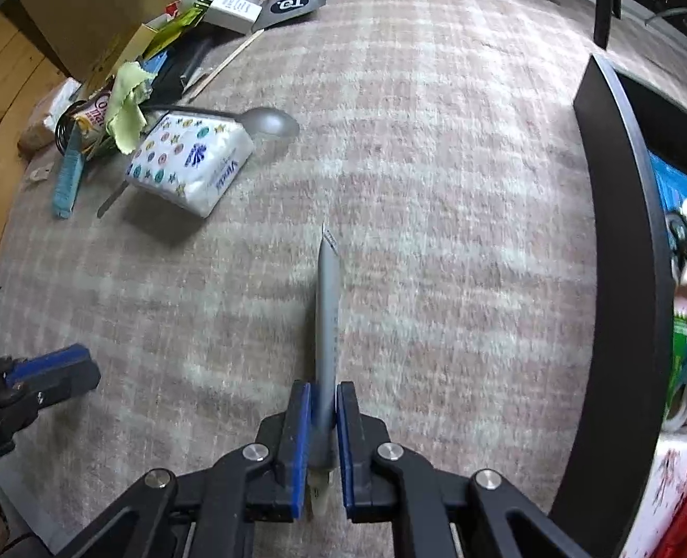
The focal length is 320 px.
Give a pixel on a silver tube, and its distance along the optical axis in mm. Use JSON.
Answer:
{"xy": [328, 313], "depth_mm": 126}

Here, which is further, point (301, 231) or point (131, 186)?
point (131, 186)

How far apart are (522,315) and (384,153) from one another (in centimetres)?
12.7

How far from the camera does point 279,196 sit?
0.20m

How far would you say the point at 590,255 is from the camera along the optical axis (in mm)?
154

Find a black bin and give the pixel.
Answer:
(621, 250)

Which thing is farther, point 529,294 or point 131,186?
point 131,186

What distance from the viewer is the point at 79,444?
0.18m

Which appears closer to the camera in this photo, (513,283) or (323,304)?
(323,304)

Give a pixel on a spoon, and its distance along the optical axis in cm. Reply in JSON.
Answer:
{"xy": [270, 125], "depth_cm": 21.4}

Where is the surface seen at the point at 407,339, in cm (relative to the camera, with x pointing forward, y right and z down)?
(16.2, 3.3, 3.1)

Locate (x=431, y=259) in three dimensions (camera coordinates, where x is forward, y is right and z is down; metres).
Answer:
(0.171, 0.047, -0.011)

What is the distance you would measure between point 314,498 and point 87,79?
50.2cm

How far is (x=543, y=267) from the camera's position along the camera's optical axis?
0.16 m

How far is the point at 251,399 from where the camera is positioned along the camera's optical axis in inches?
6.56

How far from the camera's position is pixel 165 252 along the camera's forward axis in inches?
8.05

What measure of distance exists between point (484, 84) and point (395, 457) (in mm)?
251

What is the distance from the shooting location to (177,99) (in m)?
0.25

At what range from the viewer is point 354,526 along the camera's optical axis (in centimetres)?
13.4

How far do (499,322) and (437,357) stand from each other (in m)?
0.04
